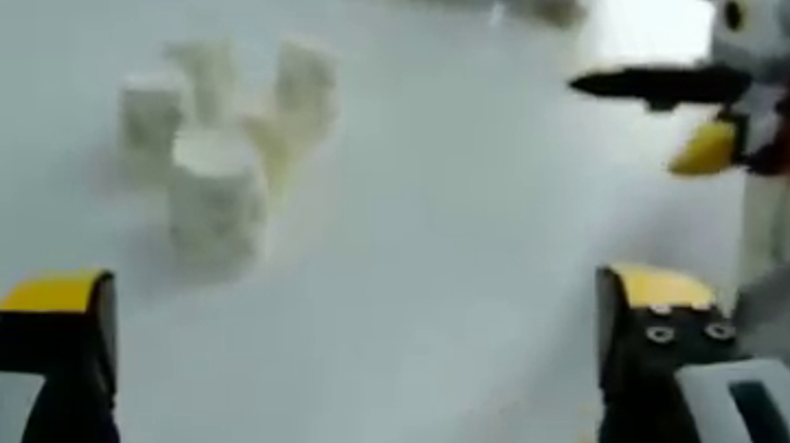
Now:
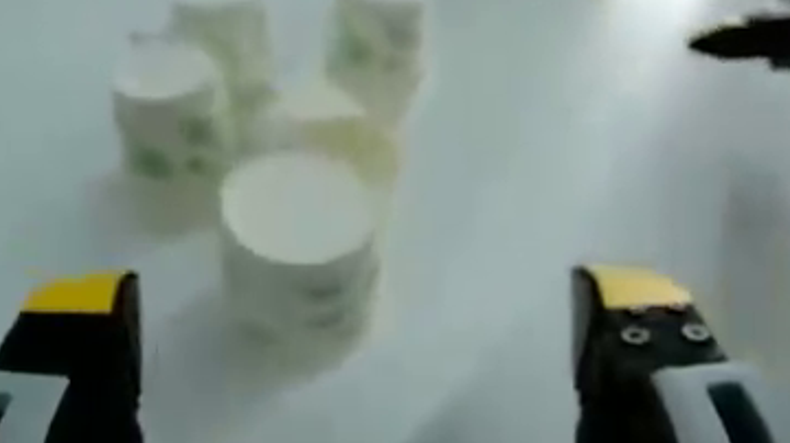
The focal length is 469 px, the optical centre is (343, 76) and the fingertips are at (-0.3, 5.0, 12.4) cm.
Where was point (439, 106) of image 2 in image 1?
[359, 143]
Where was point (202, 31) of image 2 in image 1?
[186, 69]
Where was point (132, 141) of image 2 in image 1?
[126, 150]
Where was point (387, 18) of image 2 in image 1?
[314, 68]
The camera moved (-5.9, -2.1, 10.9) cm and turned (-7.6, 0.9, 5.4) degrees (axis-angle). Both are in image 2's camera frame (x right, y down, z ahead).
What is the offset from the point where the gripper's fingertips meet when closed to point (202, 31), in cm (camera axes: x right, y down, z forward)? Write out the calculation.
In image 1: (186, 69)
Lens distortion: too large to triangulate
Estimated depth: about 24.4 cm
Right of the camera: about -7.6 cm
Down from the camera: about -2.4 cm
From the fingertips = (right, down, depth) - fingertips = (-7.6, -2.4, 24.4) - (-0.3, 5.0, 12.4) = (-7.3, -7.4, 12.0) cm
Between the fingers? no
